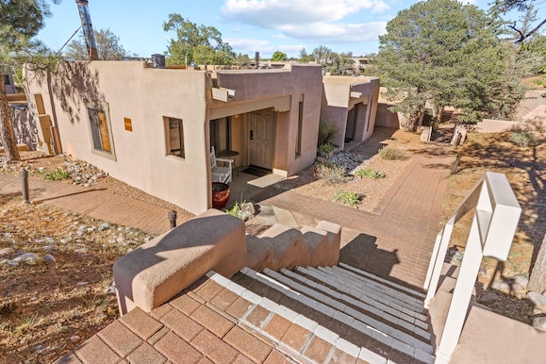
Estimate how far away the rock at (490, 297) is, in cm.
491.0
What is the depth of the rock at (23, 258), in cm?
394.3
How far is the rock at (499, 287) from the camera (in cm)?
524.2
